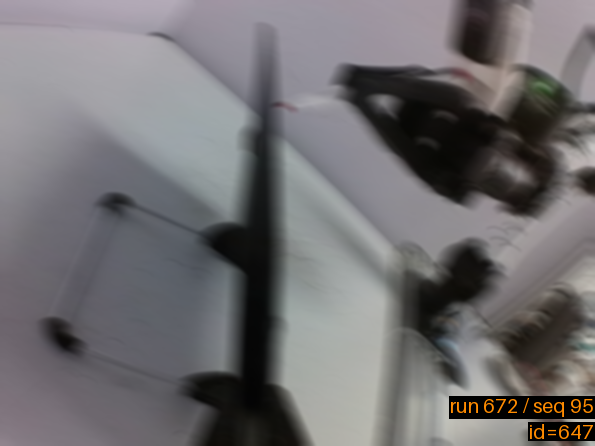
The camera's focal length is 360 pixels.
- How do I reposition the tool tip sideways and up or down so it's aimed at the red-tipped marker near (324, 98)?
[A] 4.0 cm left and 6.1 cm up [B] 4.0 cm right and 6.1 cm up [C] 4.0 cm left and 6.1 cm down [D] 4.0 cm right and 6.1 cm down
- B
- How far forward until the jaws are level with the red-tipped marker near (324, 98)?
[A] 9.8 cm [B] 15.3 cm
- B
